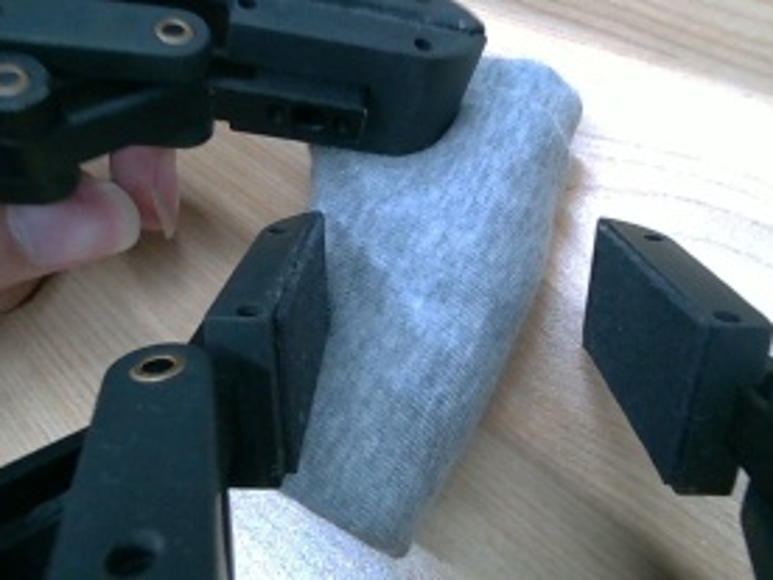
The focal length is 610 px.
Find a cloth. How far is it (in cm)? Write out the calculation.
Position in the image: (443, 231)
Endpoints: (350, 534), (446, 136)
Size in pixels = sqrt((446 - 350)^2 + (534 - 136)^2) = 409 px
Real size ≈ 5.9 cm
Distance = focal length * real size / size in pixels = 610 * 5.9 / 409 = 8.8 cm
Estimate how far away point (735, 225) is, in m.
0.113
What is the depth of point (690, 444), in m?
0.066
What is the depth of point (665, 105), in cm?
12.9
